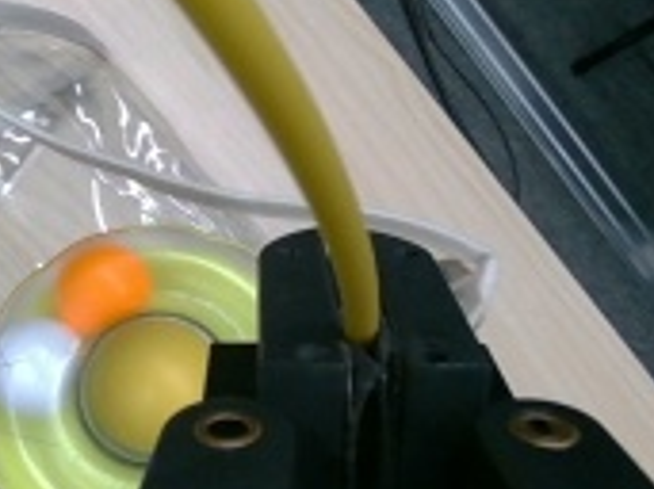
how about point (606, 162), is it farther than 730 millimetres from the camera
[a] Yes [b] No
[a] Yes

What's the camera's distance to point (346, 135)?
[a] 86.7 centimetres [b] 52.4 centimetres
[b] 52.4 centimetres

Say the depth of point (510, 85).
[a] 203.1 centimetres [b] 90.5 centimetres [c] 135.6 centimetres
[c] 135.6 centimetres

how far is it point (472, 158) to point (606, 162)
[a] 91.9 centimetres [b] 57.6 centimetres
[a] 91.9 centimetres

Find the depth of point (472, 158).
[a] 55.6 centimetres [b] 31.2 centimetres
[a] 55.6 centimetres

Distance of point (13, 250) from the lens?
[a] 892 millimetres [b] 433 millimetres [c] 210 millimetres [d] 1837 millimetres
[b] 433 millimetres

